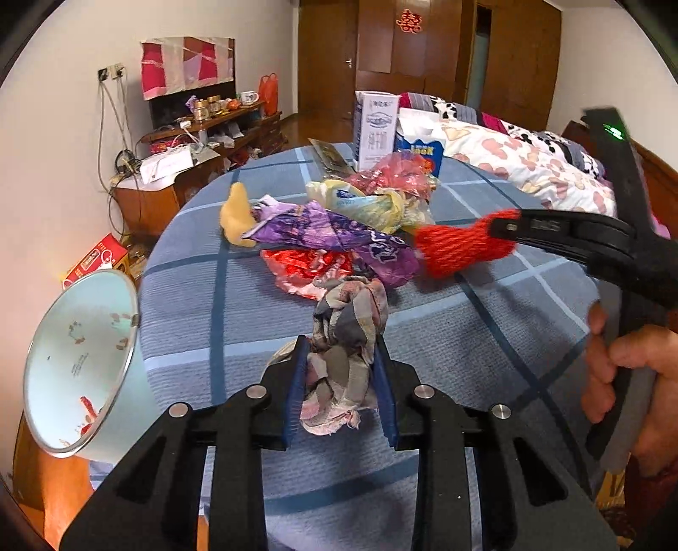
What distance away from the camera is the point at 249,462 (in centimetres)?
4.9

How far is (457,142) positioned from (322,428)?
920 mm

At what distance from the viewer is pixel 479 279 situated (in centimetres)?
22.7

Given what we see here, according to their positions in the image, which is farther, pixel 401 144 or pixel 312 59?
pixel 312 59

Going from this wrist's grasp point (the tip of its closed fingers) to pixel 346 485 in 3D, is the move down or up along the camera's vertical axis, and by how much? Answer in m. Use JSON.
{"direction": "down", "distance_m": 0.071}

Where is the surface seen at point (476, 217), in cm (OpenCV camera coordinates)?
(18.3, -8.3, 31.1)

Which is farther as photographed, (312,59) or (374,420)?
(312,59)

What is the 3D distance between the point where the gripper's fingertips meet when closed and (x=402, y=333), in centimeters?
7.2

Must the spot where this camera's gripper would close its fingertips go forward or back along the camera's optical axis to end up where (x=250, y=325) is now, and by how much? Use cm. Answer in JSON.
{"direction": "forward", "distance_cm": 4.8}

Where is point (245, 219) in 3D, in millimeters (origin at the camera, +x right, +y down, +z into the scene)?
(-89, -56, 233)

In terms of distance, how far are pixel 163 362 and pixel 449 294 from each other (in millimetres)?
234

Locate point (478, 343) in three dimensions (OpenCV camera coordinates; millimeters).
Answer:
(107, 49, 178)

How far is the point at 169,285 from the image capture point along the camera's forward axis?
0.198m

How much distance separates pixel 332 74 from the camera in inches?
115.44

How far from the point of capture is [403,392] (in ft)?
0.256

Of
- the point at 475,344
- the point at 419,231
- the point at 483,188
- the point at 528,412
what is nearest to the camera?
the point at 528,412

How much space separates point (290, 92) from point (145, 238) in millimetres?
3289

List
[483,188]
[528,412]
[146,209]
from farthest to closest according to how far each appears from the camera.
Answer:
[146,209], [483,188], [528,412]

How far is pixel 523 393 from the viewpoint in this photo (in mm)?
139

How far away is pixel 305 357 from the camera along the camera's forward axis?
10.5 centimetres

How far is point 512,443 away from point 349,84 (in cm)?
407.0

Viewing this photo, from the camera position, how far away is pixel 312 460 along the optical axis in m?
0.114

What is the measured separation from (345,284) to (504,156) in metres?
0.917

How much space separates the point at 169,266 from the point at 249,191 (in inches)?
6.09

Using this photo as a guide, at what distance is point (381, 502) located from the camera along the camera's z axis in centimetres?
9.6

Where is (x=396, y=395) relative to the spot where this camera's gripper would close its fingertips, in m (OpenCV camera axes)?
(0.019, 0.003, -0.054)

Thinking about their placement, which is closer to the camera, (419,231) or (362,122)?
(419,231)
